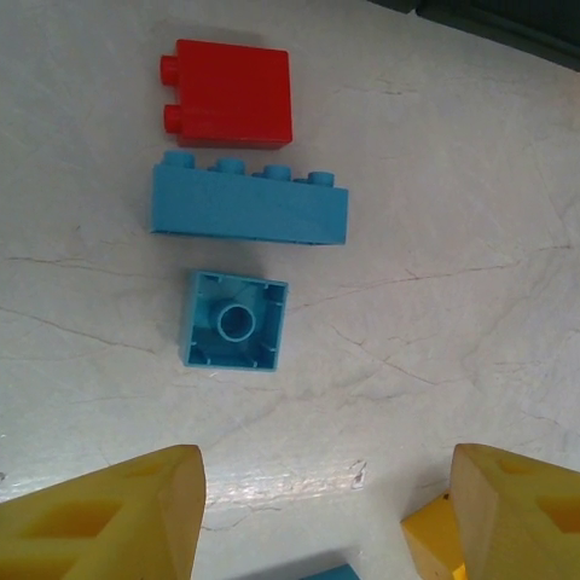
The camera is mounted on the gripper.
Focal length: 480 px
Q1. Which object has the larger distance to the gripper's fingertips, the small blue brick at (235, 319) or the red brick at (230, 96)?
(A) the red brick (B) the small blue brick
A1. A

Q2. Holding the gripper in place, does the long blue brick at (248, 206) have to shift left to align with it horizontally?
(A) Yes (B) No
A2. B

